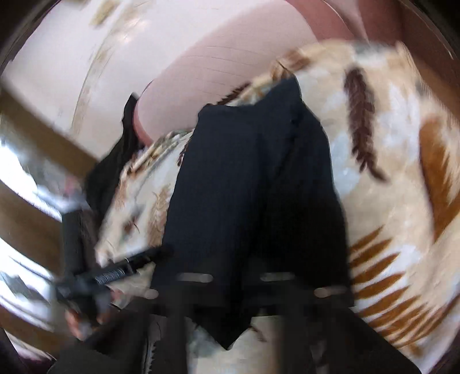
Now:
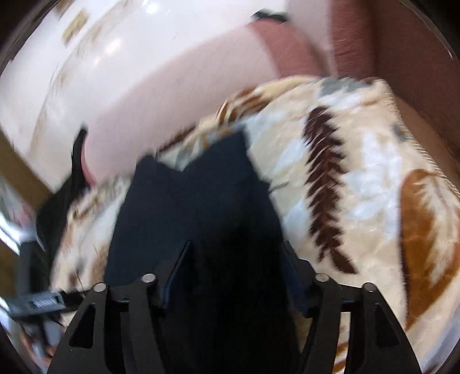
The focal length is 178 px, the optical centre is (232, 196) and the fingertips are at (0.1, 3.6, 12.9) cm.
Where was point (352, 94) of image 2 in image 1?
[380, 55]
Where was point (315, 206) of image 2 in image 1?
[355, 136]
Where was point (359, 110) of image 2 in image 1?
[386, 68]
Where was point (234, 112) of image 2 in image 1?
[283, 70]
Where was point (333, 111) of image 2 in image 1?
[366, 68]
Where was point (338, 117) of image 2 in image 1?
[370, 73]
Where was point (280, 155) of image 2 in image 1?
[325, 102]
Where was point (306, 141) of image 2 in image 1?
[345, 91]
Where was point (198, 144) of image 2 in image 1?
[255, 95]
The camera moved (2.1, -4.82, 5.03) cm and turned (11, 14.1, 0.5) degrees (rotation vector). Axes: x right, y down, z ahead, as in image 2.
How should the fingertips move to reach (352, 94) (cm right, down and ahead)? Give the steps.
In image 1: (380, 55)
Lens distortion: too large to triangulate
Depth by eye ≈ 17.1 cm
Right of the camera ≈ 16.5 cm
Down from the camera ≈ -13.9 cm
Offset = (right, down, depth) - fingertips = (16.5, -13.9, 17.1) - (0.1, 3.6, 12.9) = (16.4, -17.5, 4.2) cm
Between the fingers? no
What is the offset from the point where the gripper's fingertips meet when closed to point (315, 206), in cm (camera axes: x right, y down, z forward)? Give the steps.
In image 1: (355, 136)
Lens distortion: too large to triangulate
Depth by eye ≈ 16.0 cm
Right of the camera ≈ 8.1 cm
Down from the camera ≈ 1.0 cm
Offset = (right, down, depth) - fingertips = (8.1, 1.0, 16.0) - (0.1, 3.6, 12.9) = (8.0, -2.6, 3.1) cm
Between the fingers? no
